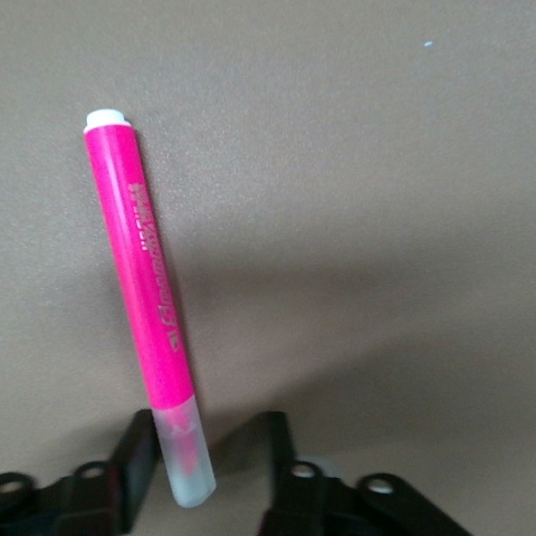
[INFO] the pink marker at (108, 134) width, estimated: 1.4 cm
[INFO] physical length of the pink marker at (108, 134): 12.9 cm
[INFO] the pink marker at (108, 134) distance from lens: 12.7 cm
